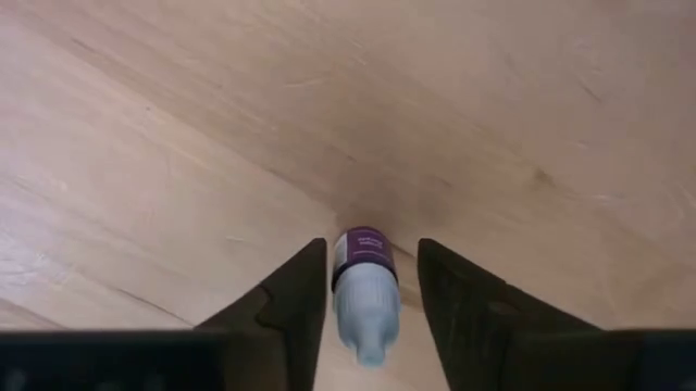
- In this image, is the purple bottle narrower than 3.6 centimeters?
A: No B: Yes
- B
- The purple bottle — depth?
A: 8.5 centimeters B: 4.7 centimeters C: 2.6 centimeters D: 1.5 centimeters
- A
